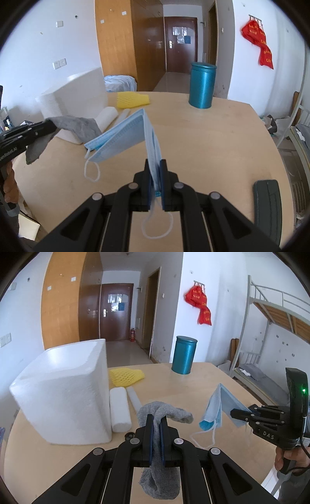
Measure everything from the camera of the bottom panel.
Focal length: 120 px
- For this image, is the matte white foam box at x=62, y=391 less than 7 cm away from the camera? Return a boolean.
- false
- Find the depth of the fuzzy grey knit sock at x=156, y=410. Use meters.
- 0.117 m
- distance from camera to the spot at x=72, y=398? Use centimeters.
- 12.8 cm
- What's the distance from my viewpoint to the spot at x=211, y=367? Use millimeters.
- 603 mm
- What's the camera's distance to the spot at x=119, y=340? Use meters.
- 3.734 m
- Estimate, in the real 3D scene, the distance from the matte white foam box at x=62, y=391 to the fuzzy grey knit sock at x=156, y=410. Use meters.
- 0.122 m
